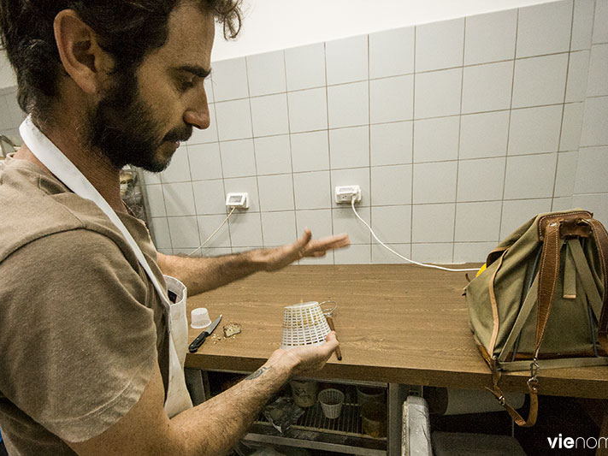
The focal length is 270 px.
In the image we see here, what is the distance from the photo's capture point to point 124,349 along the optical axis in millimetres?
388

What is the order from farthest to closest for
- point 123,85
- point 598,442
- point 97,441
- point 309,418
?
point 309,418 → point 598,442 → point 123,85 → point 97,441

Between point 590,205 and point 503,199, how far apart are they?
34 cm

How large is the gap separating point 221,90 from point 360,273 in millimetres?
1137

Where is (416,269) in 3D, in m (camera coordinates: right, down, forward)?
(0.54, 0.20, 1.28)

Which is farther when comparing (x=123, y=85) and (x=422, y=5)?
(x=422, y=5)

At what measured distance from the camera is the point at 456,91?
1.14 metres

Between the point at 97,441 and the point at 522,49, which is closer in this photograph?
the point at 97,441

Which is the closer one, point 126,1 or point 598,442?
point 126,1

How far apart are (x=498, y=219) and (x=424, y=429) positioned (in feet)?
3.26

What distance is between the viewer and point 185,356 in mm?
771

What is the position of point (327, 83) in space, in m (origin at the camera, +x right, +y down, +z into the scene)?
(0.11, -0.67, 1.25)

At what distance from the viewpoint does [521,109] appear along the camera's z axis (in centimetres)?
110

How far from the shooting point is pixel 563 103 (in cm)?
106

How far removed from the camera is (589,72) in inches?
40.0

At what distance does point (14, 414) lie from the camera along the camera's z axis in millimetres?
419

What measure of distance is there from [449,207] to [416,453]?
39.4 inches

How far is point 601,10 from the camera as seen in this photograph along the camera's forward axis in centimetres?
97

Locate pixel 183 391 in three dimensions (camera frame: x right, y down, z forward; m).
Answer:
(-0.28, 0.39, 0.66)

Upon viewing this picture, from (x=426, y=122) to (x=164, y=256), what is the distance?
1.20m

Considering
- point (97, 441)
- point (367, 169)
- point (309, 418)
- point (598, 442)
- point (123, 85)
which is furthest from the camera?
point (367, 169)

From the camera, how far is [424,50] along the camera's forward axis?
113cm

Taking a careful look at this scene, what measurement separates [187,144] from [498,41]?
1480 millimetres
